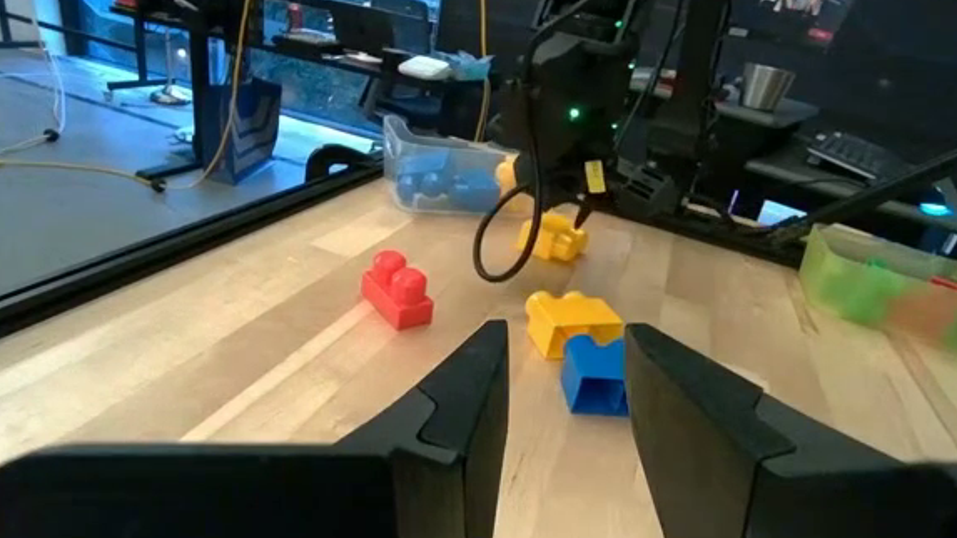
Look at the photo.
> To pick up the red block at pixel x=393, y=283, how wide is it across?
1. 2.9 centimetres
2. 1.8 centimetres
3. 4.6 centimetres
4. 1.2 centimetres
3
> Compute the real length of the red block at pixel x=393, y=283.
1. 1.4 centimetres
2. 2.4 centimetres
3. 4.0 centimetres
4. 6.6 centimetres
4
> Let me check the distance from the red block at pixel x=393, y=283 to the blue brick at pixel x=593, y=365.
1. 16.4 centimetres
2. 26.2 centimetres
1
